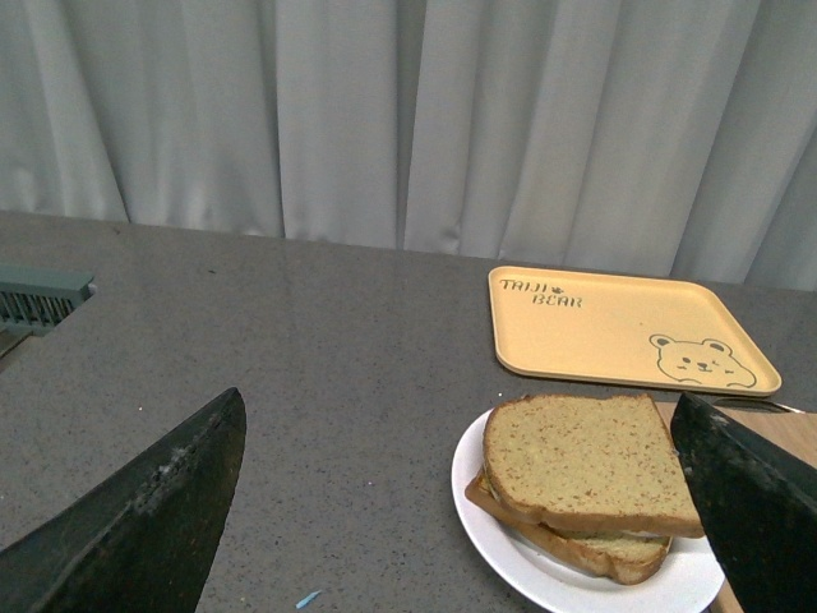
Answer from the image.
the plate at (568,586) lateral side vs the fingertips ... Right
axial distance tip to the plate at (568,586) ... 11.5cm
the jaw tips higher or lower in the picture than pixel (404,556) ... Higher
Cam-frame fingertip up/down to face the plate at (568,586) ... Down
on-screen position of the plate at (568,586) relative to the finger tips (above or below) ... Below
